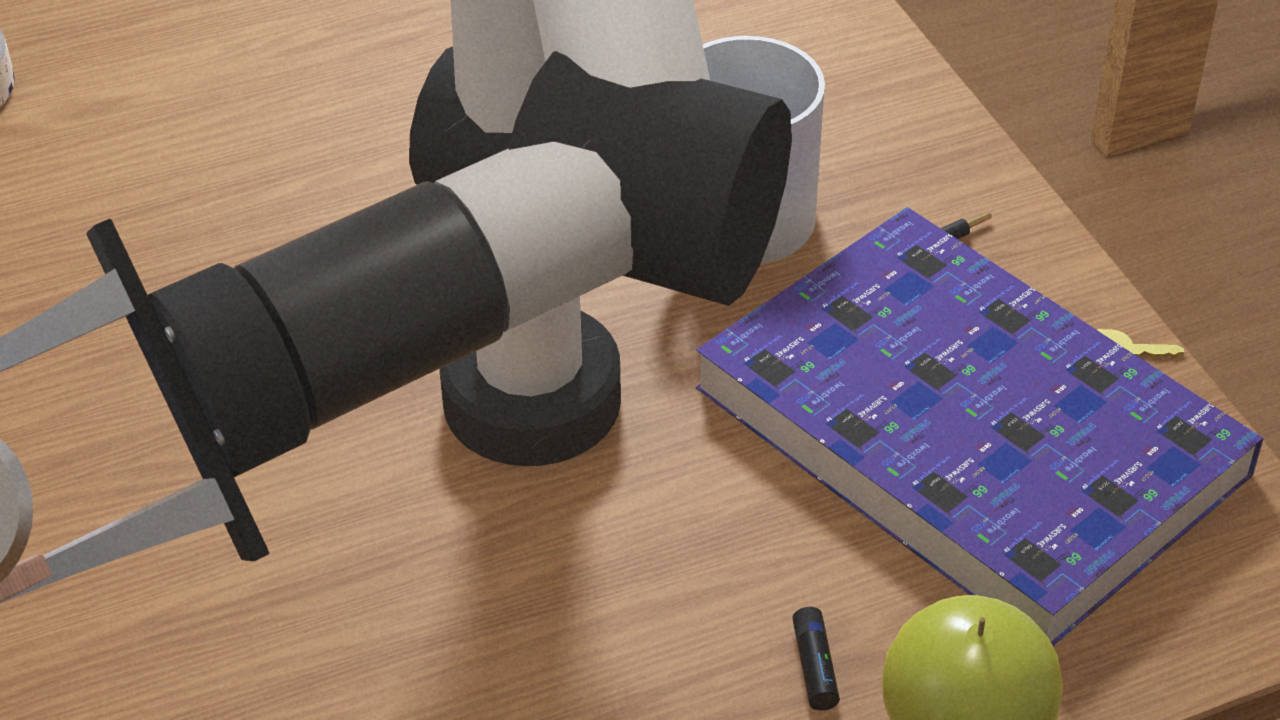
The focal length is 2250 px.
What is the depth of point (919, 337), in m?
1.157
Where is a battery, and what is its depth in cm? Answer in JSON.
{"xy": [815, 659], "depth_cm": 103.1}
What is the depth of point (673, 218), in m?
0.714
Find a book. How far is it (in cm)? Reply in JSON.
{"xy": [978, 421], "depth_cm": 111.5}
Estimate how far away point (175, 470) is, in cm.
113.4
